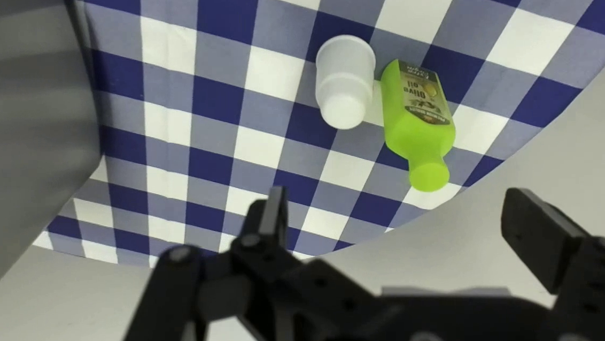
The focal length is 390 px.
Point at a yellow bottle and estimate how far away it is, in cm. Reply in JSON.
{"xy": [418, 124], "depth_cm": 22.1}
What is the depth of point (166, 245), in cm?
48.3
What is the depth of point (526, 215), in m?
0.143
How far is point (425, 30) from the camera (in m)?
0.282
